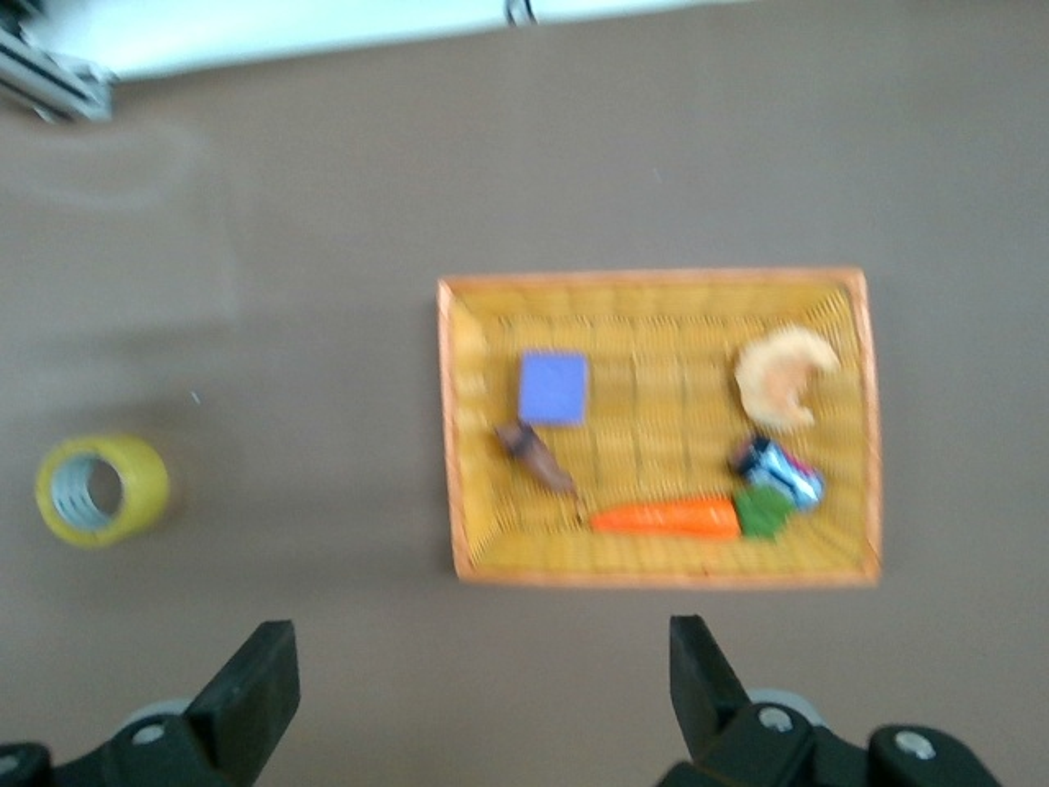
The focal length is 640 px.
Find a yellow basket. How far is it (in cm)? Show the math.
Pixel: (656, 566)
Edges: (445, 433), (879, 426)
Span in pixels = √((879 - 445)² + (433 - 426)²) = 434 px
True span ≈ 39.9 cm
Depth = focal length · true span / span in pixels = 640 · 39.9 / 434 = 58.8 cm
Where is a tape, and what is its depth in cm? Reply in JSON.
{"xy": [100, 487], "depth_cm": 68.3}
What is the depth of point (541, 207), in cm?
65.1
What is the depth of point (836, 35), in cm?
63.1
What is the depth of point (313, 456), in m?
0.668
